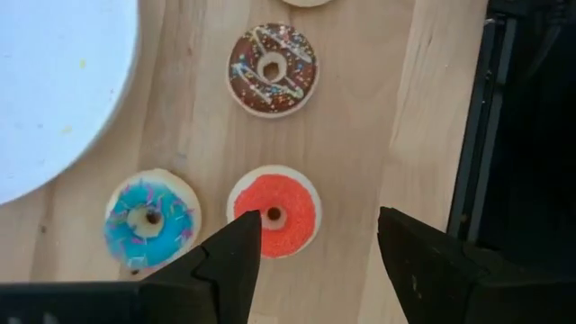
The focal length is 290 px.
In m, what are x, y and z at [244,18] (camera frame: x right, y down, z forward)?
(-0.027, -0.085, 0.169)

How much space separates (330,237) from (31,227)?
169mm

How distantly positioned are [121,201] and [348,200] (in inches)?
4.92

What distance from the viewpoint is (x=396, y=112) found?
178 millimetres

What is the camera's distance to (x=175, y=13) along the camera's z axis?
0.165 meters

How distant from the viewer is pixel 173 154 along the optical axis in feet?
0.546

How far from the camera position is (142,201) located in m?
0.151

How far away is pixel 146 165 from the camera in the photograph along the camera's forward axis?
16.6 centimetres

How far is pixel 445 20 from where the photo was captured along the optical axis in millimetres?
179

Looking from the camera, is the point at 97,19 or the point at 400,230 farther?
the point at 97,19

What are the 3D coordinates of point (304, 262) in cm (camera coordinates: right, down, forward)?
(0.9, 5.8, 17.4)

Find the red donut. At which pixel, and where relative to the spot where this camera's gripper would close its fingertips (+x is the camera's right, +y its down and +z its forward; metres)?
[276,214], offset (-0.017, 0.007, 0.044)

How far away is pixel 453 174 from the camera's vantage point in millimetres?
182

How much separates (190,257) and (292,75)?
0.377ft

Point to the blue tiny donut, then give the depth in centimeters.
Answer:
[150, 219], 15.8 centimeters

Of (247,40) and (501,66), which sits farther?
(501,66)

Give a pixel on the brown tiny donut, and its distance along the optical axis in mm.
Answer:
[271, 70], 156 mm

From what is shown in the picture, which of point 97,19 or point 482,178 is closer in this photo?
point 97,19

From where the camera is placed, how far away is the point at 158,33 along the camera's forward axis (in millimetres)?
165
